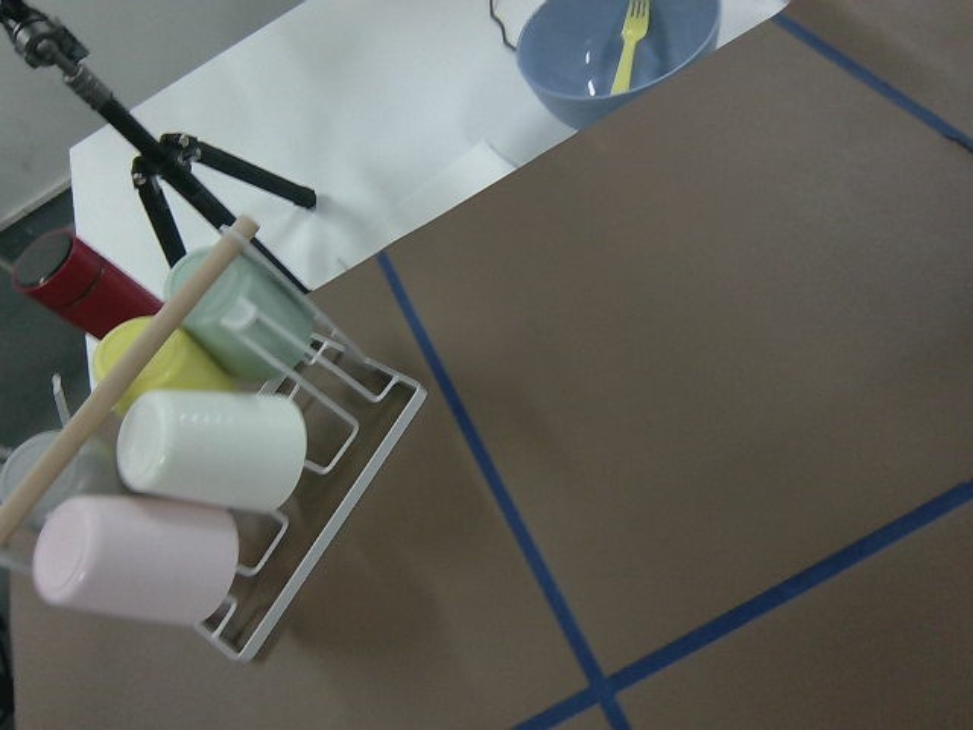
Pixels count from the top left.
**gripper aperture needed for the cup @ (231, 449)?**
0.06 metres.

